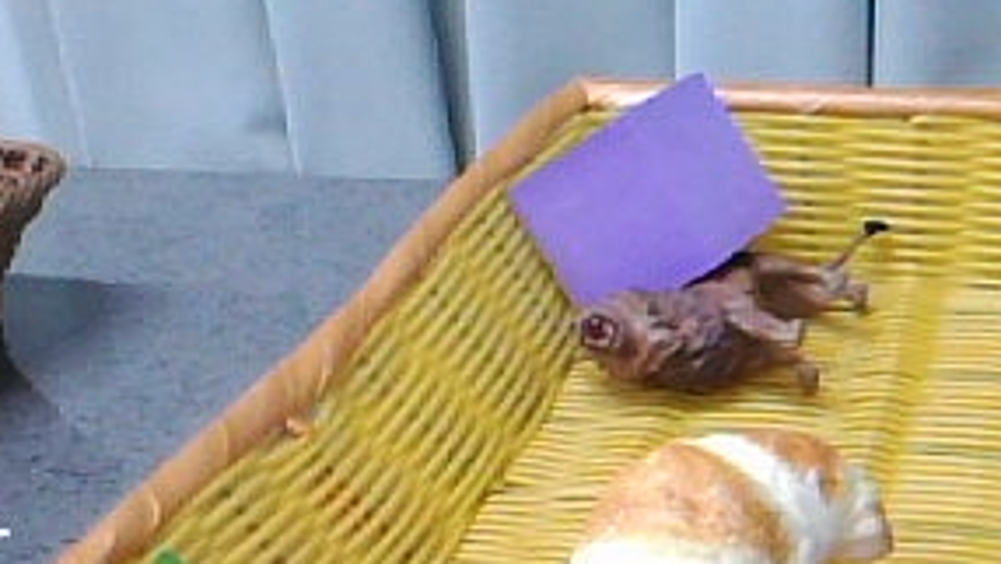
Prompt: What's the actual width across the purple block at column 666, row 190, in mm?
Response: Probably around 78 mm.

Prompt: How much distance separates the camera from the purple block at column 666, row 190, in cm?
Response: Roughly 56.7 cm from the viewpoint.

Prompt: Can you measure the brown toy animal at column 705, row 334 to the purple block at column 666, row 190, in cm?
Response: 5.4 cm or so.

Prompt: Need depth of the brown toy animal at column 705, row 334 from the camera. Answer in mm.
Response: Roughly 543 mm from the viewpoint.

